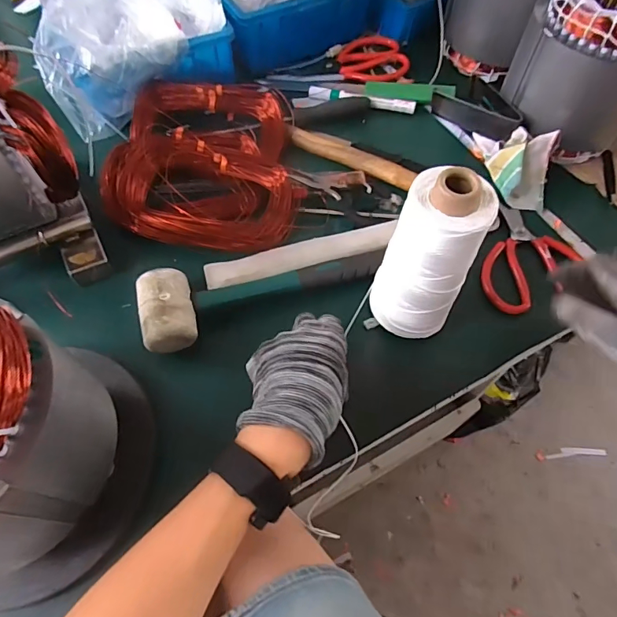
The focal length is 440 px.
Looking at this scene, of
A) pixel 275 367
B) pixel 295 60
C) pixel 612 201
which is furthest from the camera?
pixel 295 60

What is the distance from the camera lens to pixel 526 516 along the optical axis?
98.5cm

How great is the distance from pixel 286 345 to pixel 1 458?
0.616 ft

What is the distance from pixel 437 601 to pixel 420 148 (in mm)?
884

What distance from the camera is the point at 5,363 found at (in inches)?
9.10

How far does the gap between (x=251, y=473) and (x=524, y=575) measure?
0.96m

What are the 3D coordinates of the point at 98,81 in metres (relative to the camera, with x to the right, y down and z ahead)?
(-0.240, -0.259, 0.503)

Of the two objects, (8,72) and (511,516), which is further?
(511,516)

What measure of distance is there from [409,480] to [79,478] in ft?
2.88

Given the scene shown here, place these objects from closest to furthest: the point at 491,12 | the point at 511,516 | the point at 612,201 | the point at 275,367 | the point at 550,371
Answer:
1. the point at 275,367
2. the point at 612,201
3. the point at 491,12
4. the point at 511,516
5. the point at 550,371

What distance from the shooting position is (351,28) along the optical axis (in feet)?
2.04

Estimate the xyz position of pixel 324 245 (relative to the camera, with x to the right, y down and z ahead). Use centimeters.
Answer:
(1.6, -6.4, 44.6)

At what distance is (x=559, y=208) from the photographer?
1.769 feet

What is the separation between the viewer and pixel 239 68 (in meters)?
0.59

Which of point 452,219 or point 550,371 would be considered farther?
point 550,371

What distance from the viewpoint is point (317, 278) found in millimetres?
427

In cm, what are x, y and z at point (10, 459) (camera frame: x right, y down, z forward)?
(-15.8, 8.0, 23.4)

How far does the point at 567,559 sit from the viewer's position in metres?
0.95

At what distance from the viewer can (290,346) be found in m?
0.34

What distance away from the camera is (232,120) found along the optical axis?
581 millimetres

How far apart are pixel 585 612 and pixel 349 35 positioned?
1.17 m

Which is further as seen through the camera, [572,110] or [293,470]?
[572,110]

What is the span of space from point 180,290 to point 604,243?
0.47 metres
